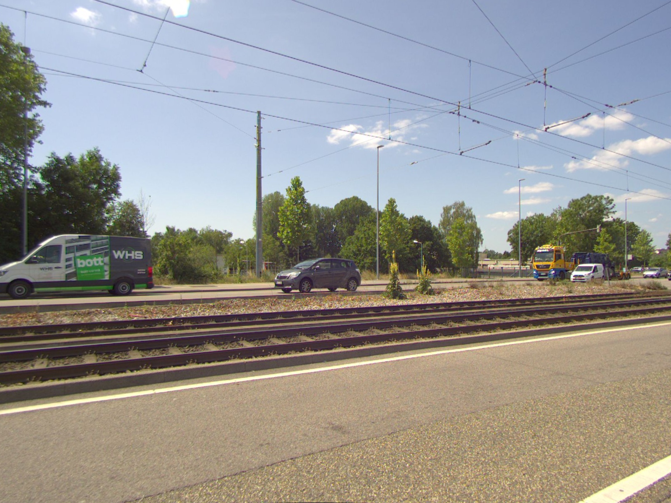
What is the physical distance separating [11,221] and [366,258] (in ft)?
191

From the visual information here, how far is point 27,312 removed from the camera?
32.3 feet

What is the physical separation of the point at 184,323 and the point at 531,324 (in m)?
8.37

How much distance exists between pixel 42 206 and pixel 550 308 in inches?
977

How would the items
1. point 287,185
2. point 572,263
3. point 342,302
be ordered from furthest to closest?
point 572,263 > point 287,185 > point 342,302

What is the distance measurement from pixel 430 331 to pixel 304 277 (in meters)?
10.3

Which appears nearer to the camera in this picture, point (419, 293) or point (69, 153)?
point (419, 293)

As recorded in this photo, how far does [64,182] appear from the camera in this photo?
21313mm

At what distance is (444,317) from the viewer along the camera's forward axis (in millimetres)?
11496

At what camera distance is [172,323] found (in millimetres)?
9027

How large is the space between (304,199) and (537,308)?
23042 millimetres

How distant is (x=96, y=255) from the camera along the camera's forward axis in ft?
55.8

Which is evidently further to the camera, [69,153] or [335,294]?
[69,153]

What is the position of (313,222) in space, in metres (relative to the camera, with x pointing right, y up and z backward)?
(-1.82, 2.33, -34.34)

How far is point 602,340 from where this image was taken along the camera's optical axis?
7715 millimetres

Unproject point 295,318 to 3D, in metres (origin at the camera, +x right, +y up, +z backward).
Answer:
(-0.98, -1.58, -10.03)

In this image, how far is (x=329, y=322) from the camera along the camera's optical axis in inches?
373

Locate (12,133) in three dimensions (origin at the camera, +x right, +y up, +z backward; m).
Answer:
(-17.03, 5.99, -21.22)

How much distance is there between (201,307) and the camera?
12133 mm

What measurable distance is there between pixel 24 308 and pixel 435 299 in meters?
13.7

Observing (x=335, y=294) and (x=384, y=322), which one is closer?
(x=384, y=322)

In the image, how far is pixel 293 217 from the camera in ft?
112

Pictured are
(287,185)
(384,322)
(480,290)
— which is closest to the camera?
(384,322)
